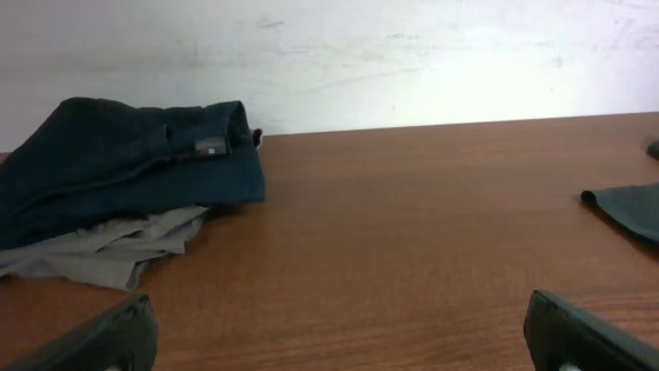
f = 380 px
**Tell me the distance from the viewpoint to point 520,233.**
roughly 381 mm

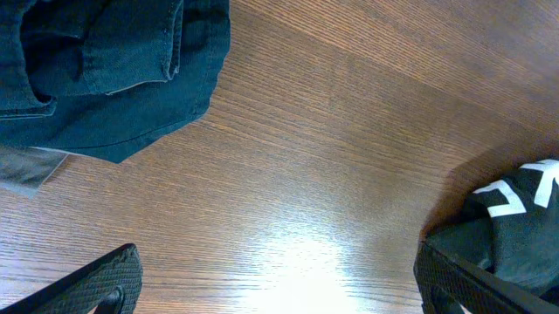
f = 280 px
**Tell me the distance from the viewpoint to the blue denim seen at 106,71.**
roughly 123 mm

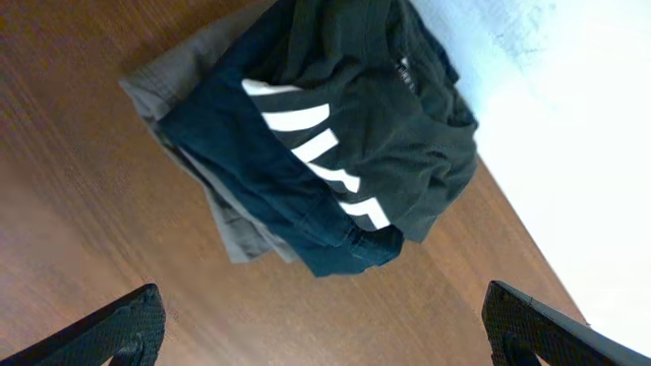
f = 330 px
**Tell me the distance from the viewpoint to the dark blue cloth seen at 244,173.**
roughly 288 mm

